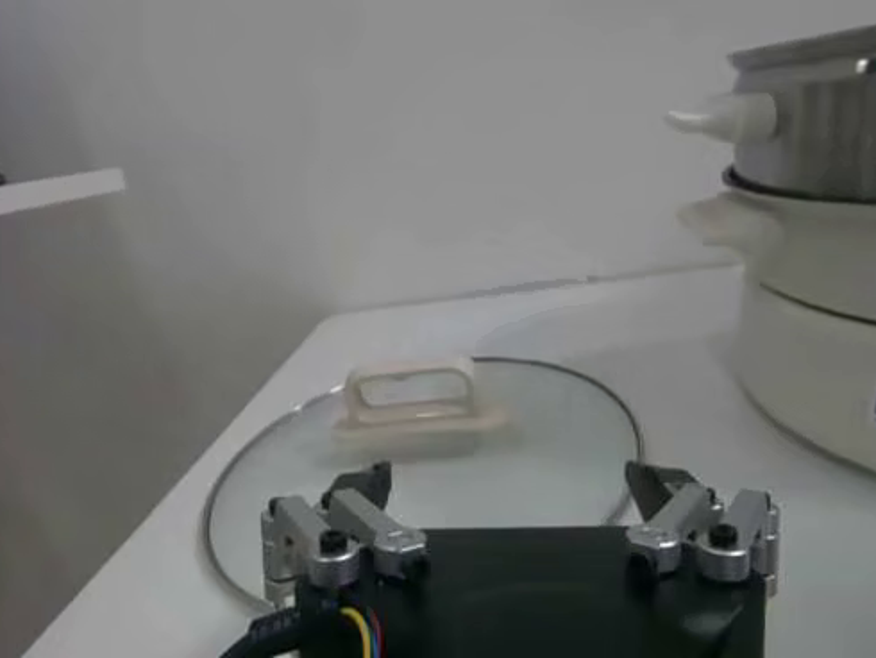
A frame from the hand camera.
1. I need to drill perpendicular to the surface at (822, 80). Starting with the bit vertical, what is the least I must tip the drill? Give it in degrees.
83°
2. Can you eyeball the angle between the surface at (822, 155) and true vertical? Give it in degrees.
2°
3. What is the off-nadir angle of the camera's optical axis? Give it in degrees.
70°
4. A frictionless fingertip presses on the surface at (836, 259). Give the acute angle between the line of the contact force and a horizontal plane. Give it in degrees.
8°
